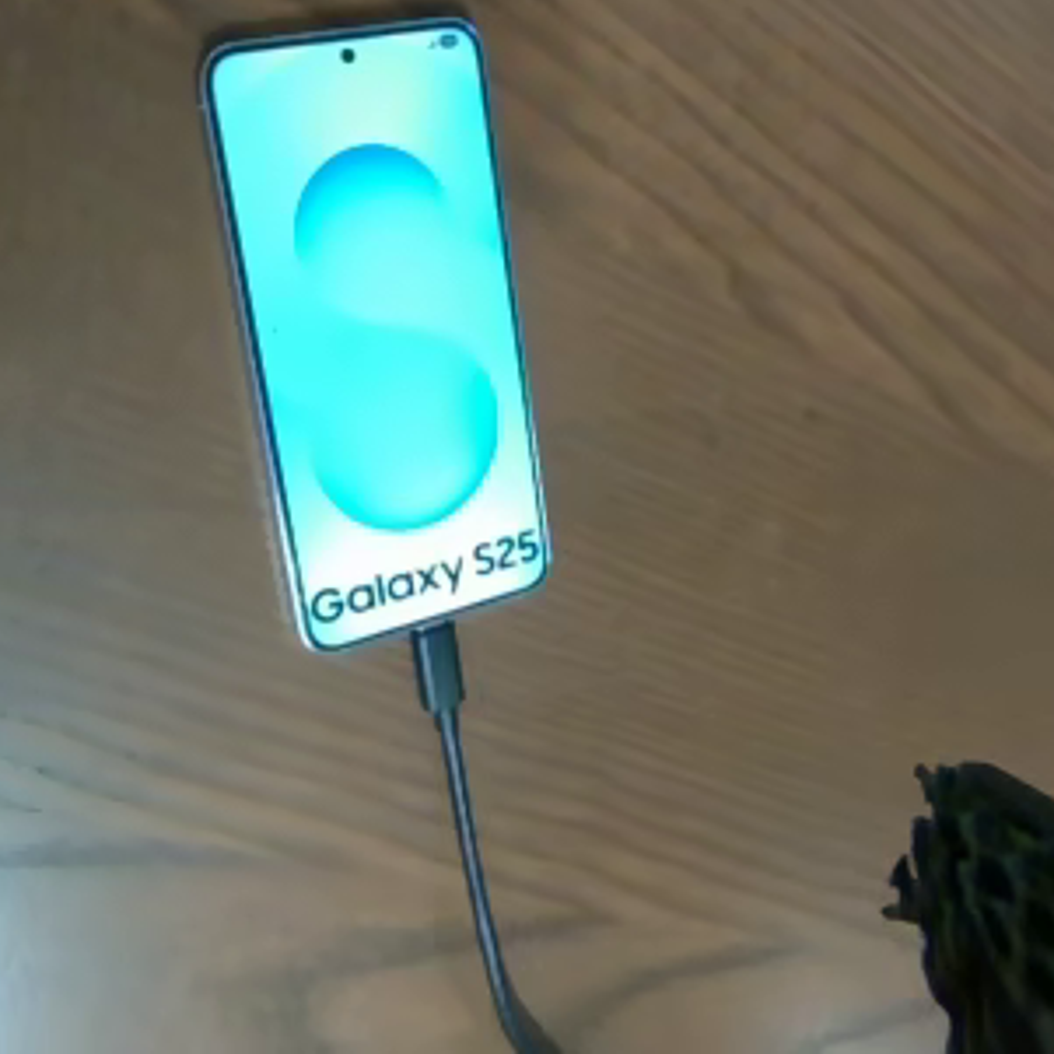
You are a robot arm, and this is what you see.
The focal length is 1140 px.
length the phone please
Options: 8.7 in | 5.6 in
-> 5.6 in
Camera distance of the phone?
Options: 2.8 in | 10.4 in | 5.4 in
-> 10.4 in
